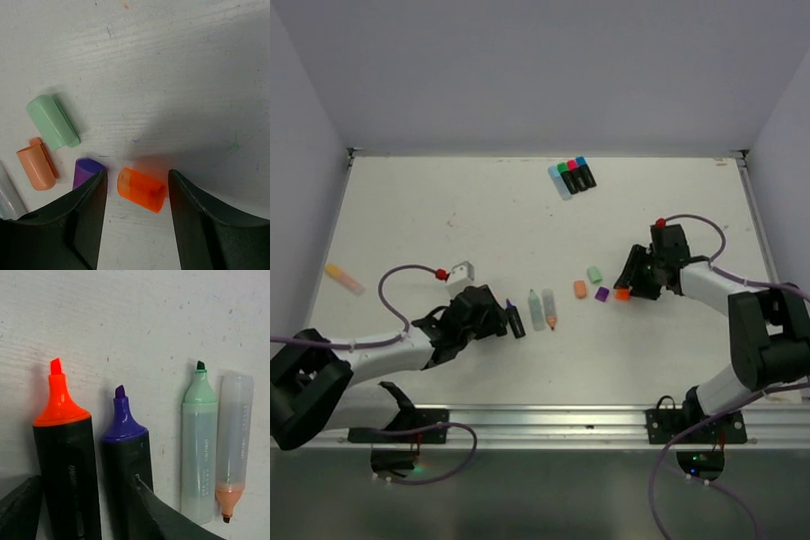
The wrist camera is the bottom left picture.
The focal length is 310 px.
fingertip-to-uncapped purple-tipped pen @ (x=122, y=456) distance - 0.024m
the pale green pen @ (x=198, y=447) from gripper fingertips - 0.078m
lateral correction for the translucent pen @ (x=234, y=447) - right
